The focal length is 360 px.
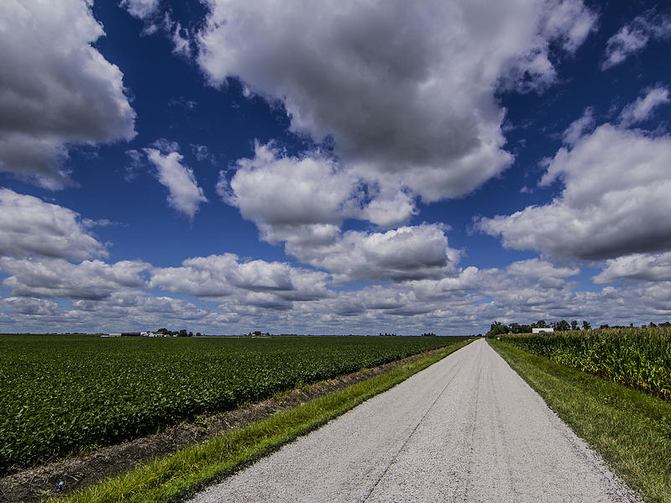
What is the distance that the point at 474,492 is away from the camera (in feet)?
17.0

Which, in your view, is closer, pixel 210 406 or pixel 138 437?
pixel 138 437

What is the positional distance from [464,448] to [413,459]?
1.36 m

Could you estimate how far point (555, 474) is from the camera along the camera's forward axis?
5876 mm

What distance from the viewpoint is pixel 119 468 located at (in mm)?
7557

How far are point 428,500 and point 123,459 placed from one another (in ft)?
22.2

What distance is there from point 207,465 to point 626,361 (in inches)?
779

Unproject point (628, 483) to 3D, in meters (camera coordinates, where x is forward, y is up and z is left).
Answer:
(5.46, -3.69, -4.65)

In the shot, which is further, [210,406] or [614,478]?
[210,406]

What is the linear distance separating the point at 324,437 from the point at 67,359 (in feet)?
86.5

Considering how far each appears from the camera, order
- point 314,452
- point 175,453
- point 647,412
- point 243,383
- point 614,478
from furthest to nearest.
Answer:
point 243,383 → point 647,412 → point 175,453 → point 314,452 → point 614,478

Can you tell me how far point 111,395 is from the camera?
36.8ft

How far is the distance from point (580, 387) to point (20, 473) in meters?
19.2

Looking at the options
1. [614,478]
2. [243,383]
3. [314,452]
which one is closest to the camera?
[614,478]

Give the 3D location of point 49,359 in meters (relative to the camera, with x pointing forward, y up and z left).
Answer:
(26.85, -7.93, 20.62)

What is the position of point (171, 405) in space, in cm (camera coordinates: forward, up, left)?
(1061, -450, 473)

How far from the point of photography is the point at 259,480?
5.83m

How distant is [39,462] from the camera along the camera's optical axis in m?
7.41

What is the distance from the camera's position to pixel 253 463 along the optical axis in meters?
6.64

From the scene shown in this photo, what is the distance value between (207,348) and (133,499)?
4870cm

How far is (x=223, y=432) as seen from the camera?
995 centimetres

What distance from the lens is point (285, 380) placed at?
54.8 ft

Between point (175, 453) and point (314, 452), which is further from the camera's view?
point (175, 453)
